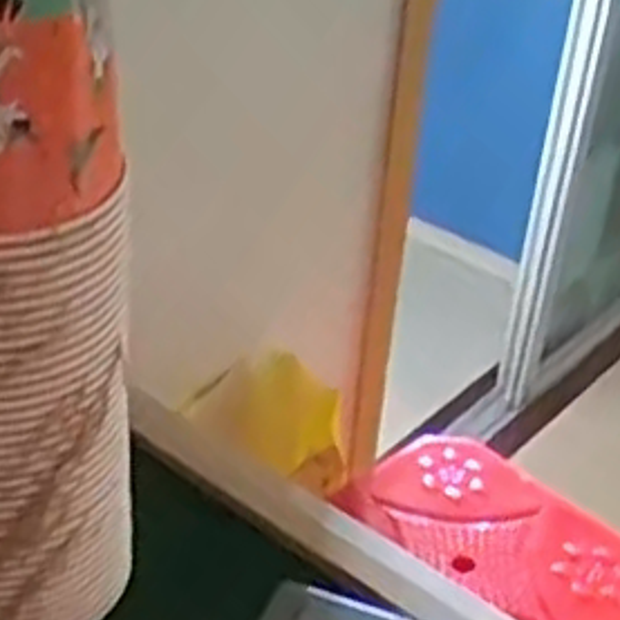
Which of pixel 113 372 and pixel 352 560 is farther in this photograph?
pixel 352 560

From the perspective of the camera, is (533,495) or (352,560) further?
(533,495)

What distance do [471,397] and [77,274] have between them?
1.754 m

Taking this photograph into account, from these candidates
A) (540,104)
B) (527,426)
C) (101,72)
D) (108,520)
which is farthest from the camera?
(540,104)

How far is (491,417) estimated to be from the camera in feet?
7.559

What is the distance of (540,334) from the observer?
2215mm

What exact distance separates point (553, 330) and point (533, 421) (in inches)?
9.16

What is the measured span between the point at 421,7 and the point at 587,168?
1.208 meters

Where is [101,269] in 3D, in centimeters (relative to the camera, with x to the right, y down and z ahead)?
(-11.0, -2.1, 65.8)

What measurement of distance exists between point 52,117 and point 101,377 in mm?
160

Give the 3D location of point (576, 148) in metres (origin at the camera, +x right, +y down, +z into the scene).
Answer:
(0.478, -0.289, 2.263)

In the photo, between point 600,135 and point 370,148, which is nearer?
point 370,148

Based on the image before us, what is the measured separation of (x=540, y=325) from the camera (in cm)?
220.5

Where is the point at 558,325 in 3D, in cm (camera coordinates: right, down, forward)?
(45.0, 2.9, 227.7)

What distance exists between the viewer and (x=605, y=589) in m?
1.091

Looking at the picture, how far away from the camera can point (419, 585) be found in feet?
2.753

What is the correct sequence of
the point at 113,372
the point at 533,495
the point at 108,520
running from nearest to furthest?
1. the point at 113,372
2. the point at 108,520
3. the point at 533,495

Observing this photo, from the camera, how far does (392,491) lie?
1186mm

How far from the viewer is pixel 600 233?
8.928 feet

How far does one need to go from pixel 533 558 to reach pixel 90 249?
0.591 meters

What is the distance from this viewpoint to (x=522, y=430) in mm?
2394

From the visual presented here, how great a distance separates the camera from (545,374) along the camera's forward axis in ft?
7.283
